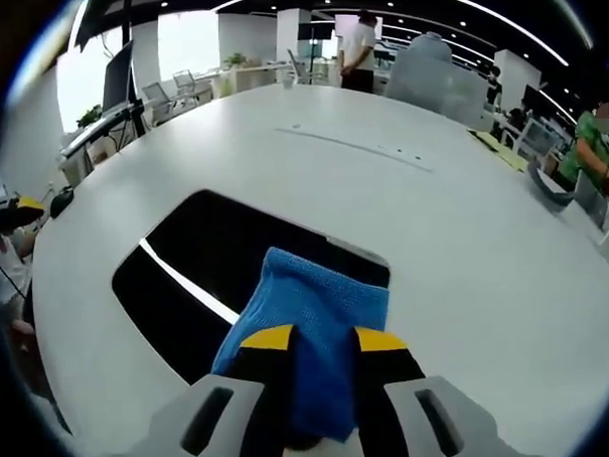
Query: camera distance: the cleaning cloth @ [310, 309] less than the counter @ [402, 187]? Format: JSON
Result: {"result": true}
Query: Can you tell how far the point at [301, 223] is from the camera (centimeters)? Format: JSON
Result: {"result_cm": 19.9}
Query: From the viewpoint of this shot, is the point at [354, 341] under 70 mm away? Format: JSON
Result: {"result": false}
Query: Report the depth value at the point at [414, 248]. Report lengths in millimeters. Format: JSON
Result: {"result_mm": 180}
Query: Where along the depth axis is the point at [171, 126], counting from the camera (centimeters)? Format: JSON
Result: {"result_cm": 47.4}
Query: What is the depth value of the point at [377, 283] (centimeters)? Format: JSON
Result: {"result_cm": 15.0}
